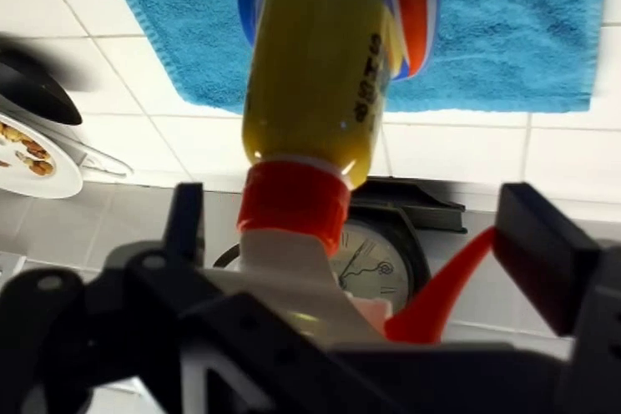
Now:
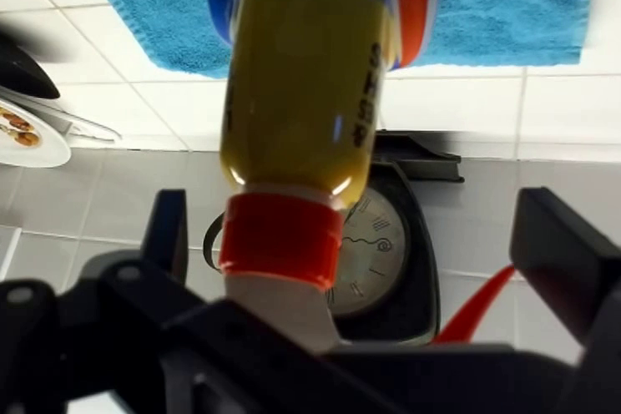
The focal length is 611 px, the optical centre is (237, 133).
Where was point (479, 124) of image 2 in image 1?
[484, 176]
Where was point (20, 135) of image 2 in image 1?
[35, 163]
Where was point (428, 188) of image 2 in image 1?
[433, 237]
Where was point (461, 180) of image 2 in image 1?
[464, 231]
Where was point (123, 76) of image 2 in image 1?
[143, 108]
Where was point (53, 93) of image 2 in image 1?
[76, 119]
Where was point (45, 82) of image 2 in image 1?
[69, 107]
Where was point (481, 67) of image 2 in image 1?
[489, 116]
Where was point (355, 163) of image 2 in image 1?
moved
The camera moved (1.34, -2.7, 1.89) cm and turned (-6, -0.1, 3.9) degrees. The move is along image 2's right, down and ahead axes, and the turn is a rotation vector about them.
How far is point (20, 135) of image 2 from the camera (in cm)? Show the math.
In image 1: (35, 163)
Lens distortion: small
Corrected for the turn = (35, 163) rotated by (6, 0.1, -3.9) degrees = (37, 113)
Parallax in y = 113 − 135 = -22 px
Pixels from centre = 113 − 133 = -20 px
Depth = (focal length × move down − pixels from centre × move ahead) ÷ parallax = (611 × (-2.7) − (-20) × 1.89) ÷ (-22) = (-1649.7 − (-37.8)) ÷ (-22) = -1611.9 ÷ (-22) = 73.3 cm
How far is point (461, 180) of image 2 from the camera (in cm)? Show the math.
In image 1: (464, 231)
Lens distortion: small
Corrected for the turn = (464, 231) rotated by (6, 0.1, -3.9) degrees = (467, 151)
Parallax in y = 151 − 180 = -29 px
Pixels from centre = 151 − 133 = 18 px
Depth = (focal length × move down − pixels from centre × move ahead) ÷ parallax = (611 × (-2.7) − 18 × 1.89) ÷ (-29) = (-1649.7 − 34.02) ÷ (-29) = -1683.72 ÷ (-29) = 58.1 cm
